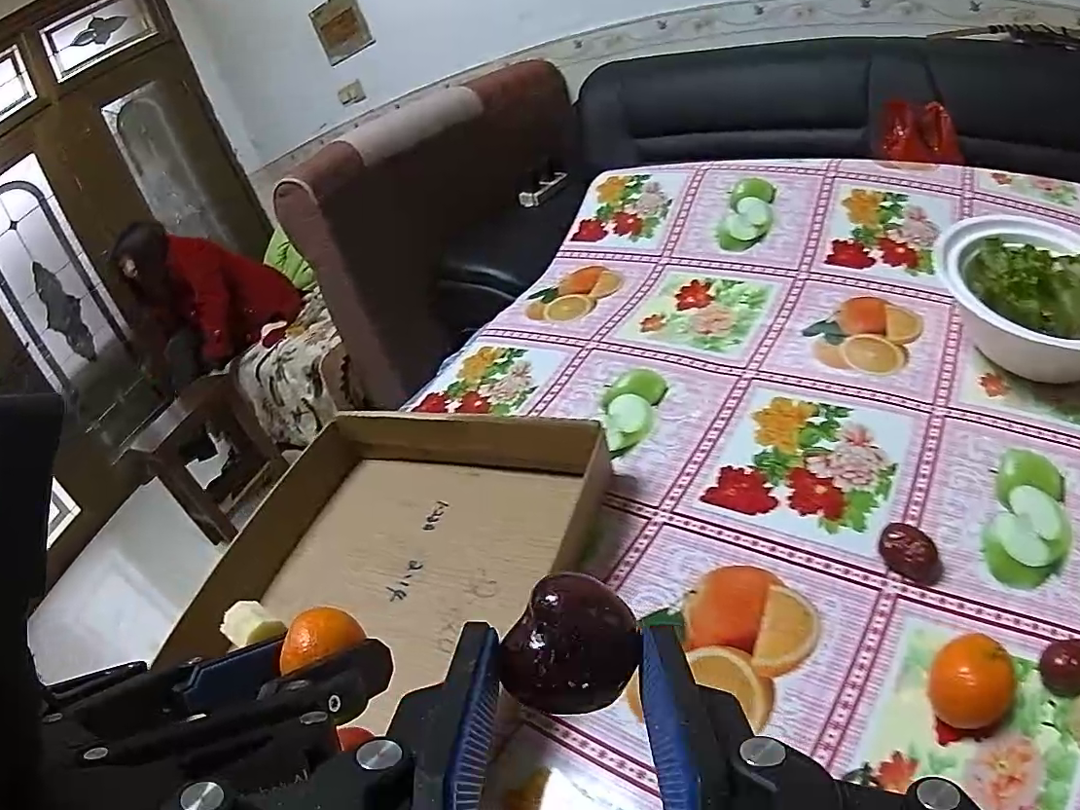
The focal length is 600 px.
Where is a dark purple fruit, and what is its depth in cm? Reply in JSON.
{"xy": [569, 644], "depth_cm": 12.2}
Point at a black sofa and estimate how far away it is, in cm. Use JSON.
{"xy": [885, 89], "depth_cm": 98.5}
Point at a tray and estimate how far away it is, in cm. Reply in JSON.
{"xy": [471, 432], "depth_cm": 35.7}
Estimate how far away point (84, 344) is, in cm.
217.2
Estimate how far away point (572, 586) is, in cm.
12.7
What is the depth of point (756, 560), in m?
0.275
